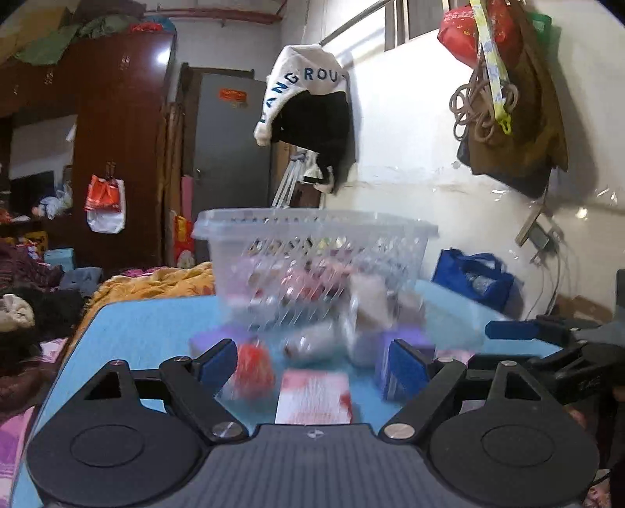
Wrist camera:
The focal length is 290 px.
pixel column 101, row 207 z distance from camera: 1.8m.
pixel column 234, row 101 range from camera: 2.3m.
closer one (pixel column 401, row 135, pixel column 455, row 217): Pixel column 455, row 217.
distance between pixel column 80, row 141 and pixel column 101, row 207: 0.6m.
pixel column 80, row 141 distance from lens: 1.6m.
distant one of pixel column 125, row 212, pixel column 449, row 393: Pixel column 125, row 212.
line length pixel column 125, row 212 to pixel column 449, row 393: 2.5m.
